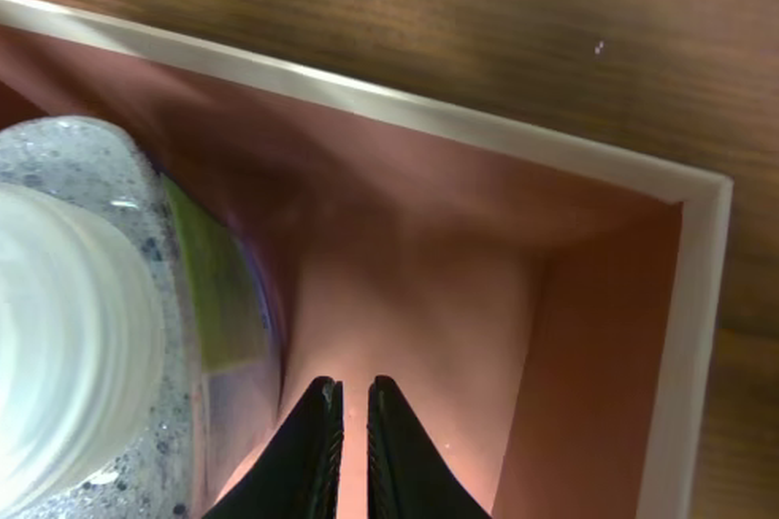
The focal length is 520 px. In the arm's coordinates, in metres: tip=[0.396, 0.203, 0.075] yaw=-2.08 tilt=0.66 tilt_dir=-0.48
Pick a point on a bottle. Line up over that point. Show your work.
Bottle: pixel (7, 329)
Where the gripper would land: (354, 388)
Error right in the image ≈ -0.039 m
Error up in the image ≈ 0.015 m
Image right, in the arm's axes = (cos(yaw), sin(yaw)) = (cos(-2.08), sin(-2.08)) = (-0.487, -0.873)
Image up, in the arm's axes = (-sin(yaw), cos(yaw)) = (0.873, -0.487)
Move = error right · image right + error up · image up = -0.039 · (-0.487, -0.873) + 0.015 · (0.873, -0.487) = (0.032, 0.027) m
Target = tip + move = (0.396, 0.203) + (0.032, 0.027) = (0.428, 0.230) m
Length of the move = √(0.032² + 0.027²) = 0.042 m
Lined up to begin with (within 0.02 m)? 0.042 ≥ 0.02, so no
